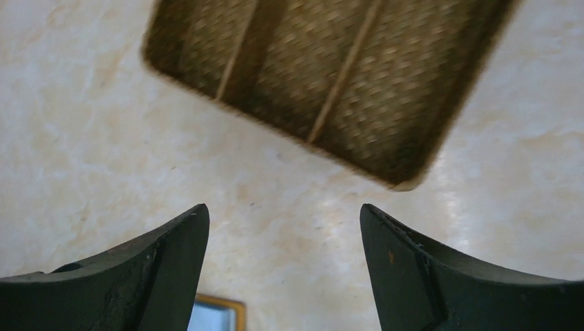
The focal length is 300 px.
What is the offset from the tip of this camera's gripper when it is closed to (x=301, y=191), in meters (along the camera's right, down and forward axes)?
(0.014, 0.004, 0.153)

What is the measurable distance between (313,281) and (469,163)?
0.190 meters

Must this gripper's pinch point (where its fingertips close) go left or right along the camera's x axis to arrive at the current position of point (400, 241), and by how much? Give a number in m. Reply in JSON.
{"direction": "right", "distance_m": 0.039}

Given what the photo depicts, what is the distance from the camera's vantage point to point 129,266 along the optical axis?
74 mm

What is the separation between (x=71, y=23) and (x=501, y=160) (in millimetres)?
468

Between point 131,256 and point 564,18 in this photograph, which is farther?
point 564,18

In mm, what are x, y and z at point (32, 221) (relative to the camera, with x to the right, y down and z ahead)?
(-347, 72, 393)

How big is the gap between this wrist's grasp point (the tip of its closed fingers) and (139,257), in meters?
0.078

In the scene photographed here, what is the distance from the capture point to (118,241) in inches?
14.35

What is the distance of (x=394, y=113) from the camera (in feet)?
0.885

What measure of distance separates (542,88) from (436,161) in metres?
0.099

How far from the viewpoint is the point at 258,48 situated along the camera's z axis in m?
0.266

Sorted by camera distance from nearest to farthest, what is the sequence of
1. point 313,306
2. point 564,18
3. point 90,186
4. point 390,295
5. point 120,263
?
1. point 120,263
2. point 390,295
3. point 564,18
4. point 313,306
5. point 90,186

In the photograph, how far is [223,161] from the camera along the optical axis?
317 millimetres

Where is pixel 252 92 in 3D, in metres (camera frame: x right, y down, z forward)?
(-0.040, -0.074, 0.296)

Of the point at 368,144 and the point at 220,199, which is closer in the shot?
the point at 368,144

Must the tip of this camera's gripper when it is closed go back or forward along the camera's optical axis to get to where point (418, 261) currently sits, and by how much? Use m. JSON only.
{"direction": "back", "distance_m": 0.067}

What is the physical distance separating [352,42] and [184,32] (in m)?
0.162

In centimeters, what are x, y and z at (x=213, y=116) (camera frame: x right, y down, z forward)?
(-8.2, -5.3, 31.2)

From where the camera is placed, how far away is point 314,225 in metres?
0.305

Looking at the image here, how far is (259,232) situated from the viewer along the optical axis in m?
0.319

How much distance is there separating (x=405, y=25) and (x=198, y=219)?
239mm

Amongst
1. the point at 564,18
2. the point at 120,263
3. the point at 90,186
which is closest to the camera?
the point at 120,263

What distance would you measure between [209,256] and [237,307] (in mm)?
66

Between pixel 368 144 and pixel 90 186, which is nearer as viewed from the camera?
pixel 368 144

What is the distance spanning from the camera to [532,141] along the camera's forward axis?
0.822ft

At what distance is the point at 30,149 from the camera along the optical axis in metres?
0.376
